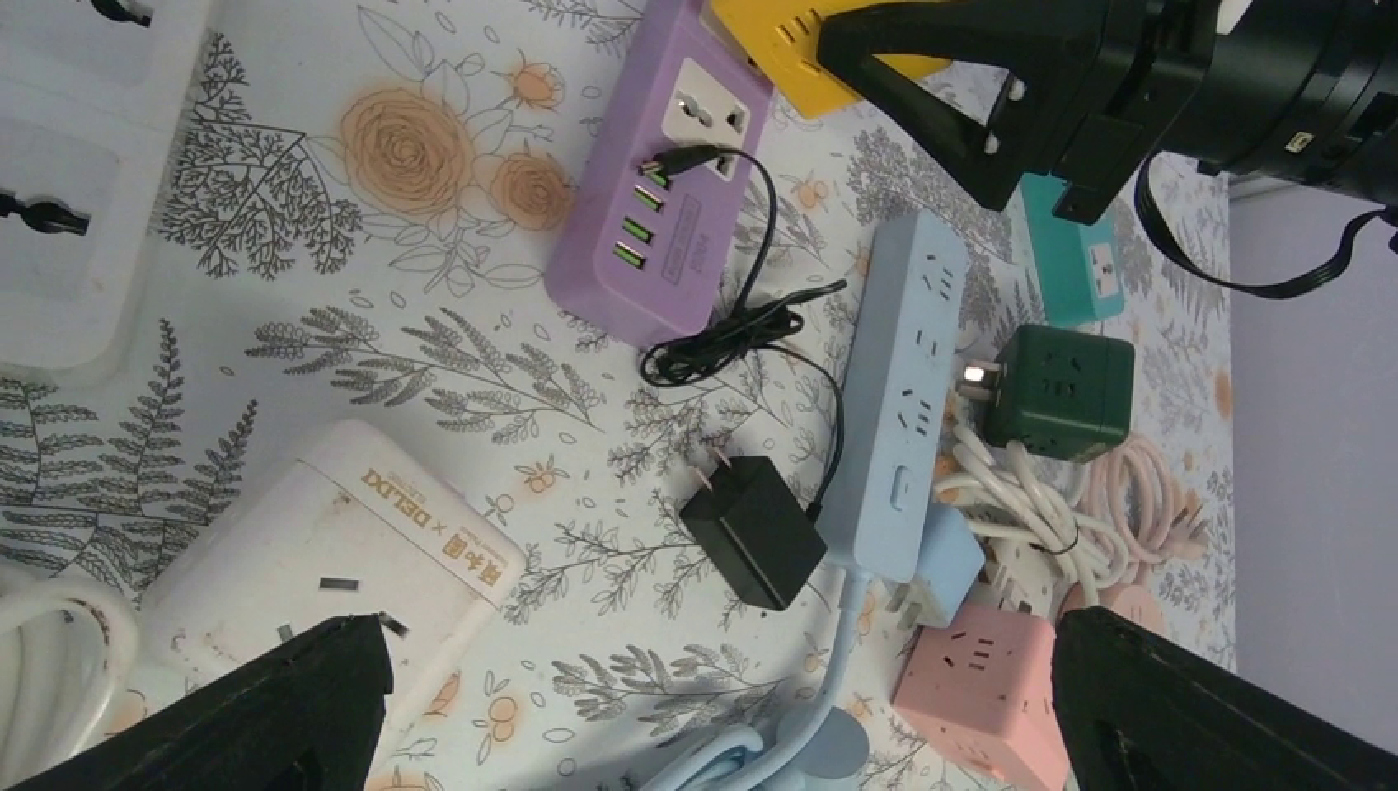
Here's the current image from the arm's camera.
Prompt: What's the actual width across the black adapter at (744, 519), in m?
Response: 0.055 m

Prompt: The black adapter at (744, 519) vs the plug at (1055, 383), which is nearer the lens?
Response: The black adapter

